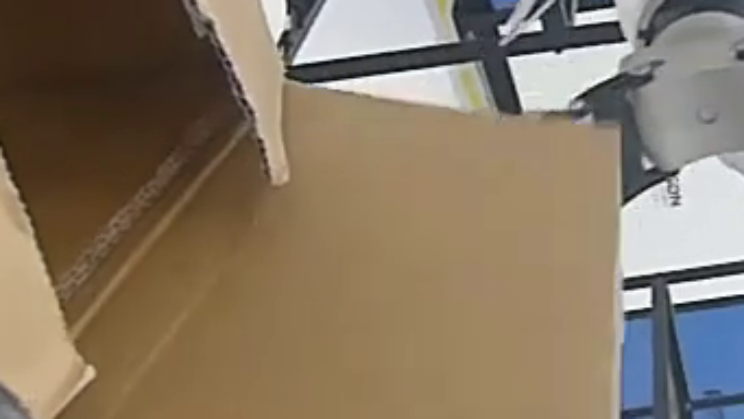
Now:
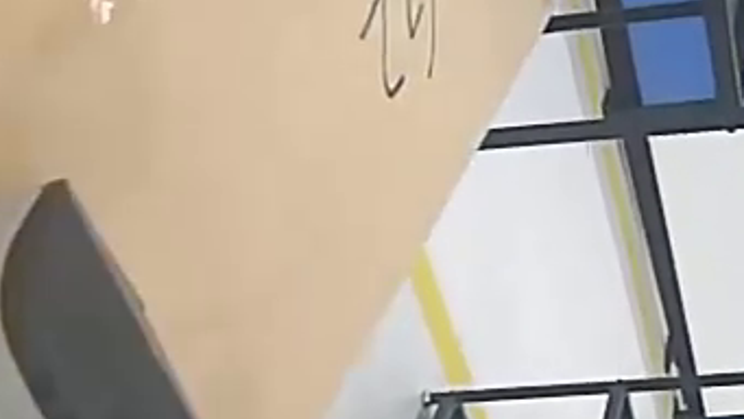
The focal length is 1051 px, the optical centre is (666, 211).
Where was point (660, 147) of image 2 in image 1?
[513, 63]
